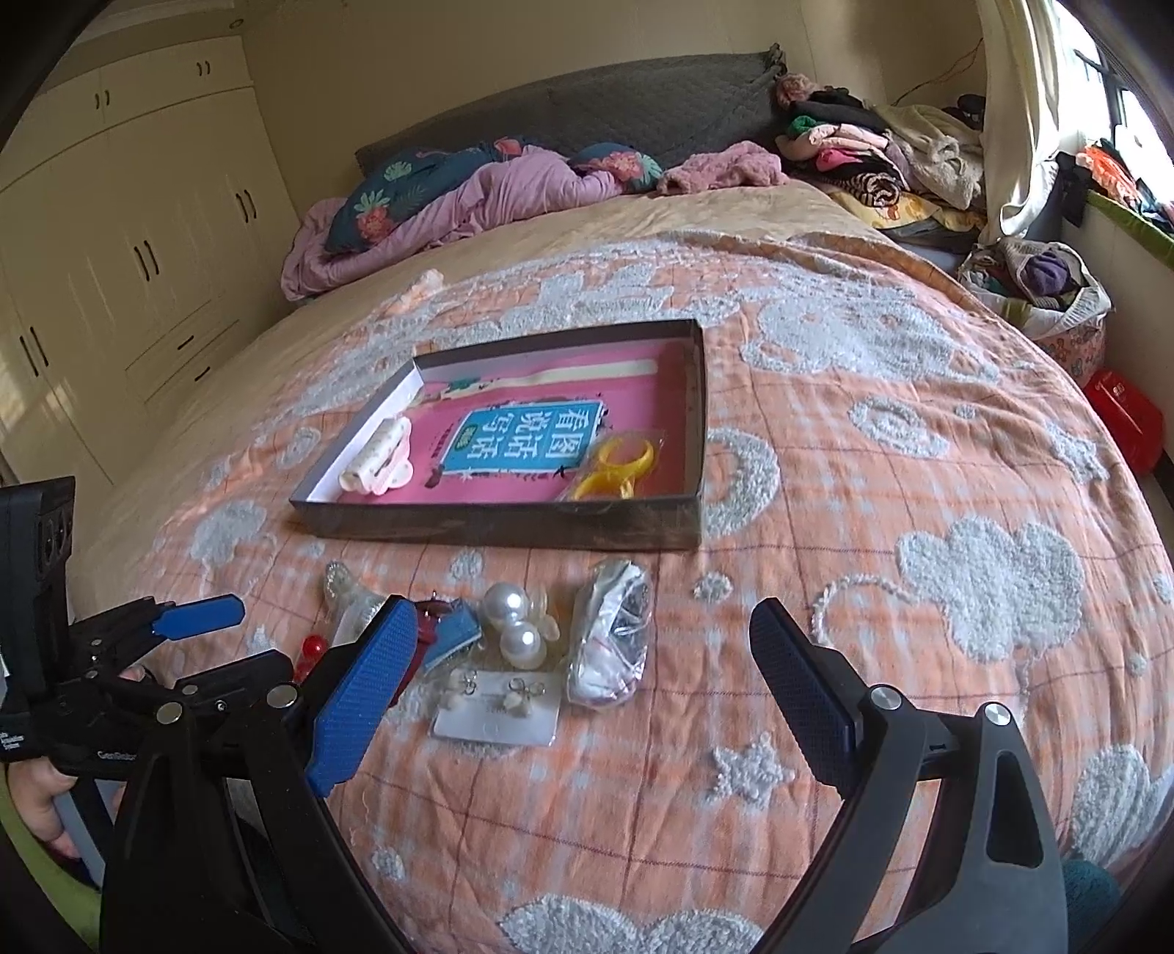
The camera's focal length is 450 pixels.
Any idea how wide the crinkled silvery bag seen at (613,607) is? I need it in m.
0.037 metres
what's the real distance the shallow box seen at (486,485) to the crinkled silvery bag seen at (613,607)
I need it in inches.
5.9 inches
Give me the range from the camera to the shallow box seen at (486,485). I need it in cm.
31.8 centimetres
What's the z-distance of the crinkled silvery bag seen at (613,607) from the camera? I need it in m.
0.205 metres
